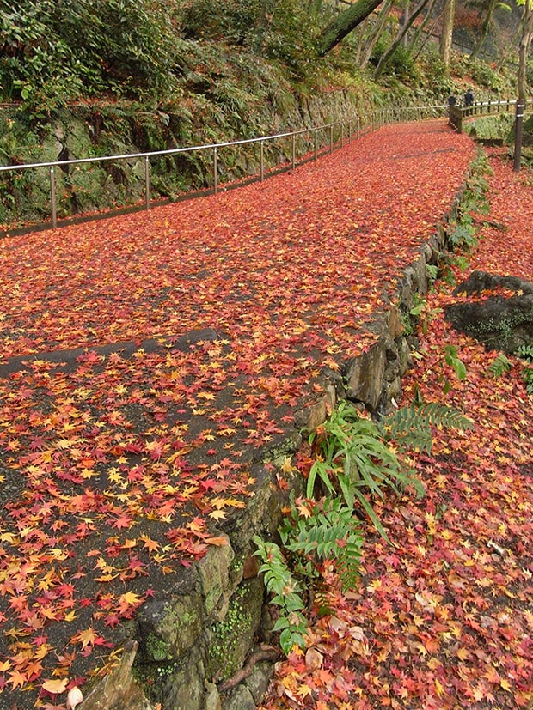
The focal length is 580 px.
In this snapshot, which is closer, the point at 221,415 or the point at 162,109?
the point at 221,415

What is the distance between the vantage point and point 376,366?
14.8 feet

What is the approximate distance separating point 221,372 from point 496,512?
7.28 ft

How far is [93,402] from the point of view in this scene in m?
3.73

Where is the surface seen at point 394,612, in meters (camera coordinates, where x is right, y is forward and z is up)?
(0.70, 3.21, -1.41)

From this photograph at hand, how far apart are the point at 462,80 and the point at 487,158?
28042 millimetres

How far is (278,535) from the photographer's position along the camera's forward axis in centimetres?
301

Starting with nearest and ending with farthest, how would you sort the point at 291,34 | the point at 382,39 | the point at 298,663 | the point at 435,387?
1. the point at 298,663
2. the point at 435,387
3. the point at 291,34
4. the point at 382,39

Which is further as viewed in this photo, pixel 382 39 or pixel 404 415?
pixel 382 39

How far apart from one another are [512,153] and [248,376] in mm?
16129

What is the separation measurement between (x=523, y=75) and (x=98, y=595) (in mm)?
18568

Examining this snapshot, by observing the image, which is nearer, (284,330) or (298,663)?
(298,663)

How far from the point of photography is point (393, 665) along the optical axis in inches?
115

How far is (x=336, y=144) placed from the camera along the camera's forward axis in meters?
20.4

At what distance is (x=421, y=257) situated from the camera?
6.59m

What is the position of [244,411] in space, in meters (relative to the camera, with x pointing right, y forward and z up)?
(-0.13, 3.56, -0.35)

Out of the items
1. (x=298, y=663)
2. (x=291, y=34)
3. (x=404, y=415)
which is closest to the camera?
(x=298, y=663)

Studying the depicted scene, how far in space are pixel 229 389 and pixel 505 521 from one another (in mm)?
2179

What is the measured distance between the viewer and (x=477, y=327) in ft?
21.4

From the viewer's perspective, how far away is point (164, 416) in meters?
3.56

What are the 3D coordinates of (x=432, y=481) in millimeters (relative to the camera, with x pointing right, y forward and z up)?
(1219, 4289, -925)

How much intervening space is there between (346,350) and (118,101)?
29.8ft

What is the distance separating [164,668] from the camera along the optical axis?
86.2 inches
